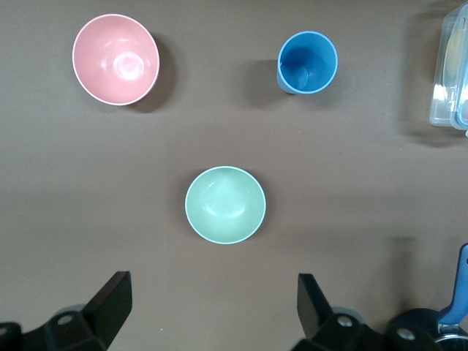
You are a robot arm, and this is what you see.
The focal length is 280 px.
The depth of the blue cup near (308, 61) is 18.5 inches.
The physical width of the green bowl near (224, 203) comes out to 5.5 inches.
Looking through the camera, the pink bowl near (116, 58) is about 18.9 inches away.
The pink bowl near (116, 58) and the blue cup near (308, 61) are 12.8 inches apart.
